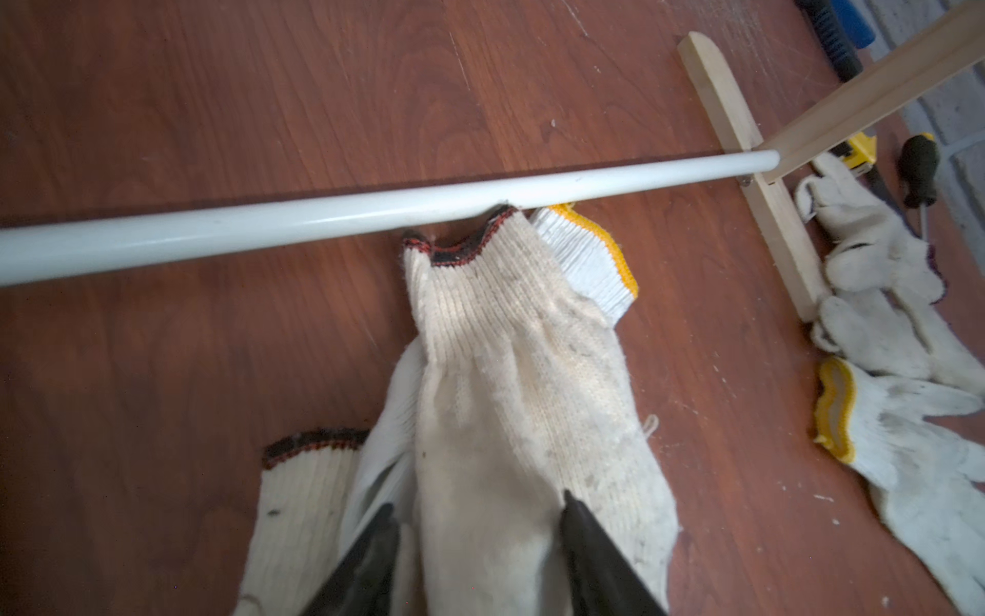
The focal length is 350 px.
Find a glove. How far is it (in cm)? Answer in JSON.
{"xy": [528, 424], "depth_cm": 10.2}
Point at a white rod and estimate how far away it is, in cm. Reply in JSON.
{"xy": [176, 234], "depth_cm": 10.7}
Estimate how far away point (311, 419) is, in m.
0.13
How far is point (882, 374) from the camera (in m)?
0.25
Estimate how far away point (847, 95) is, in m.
0.20
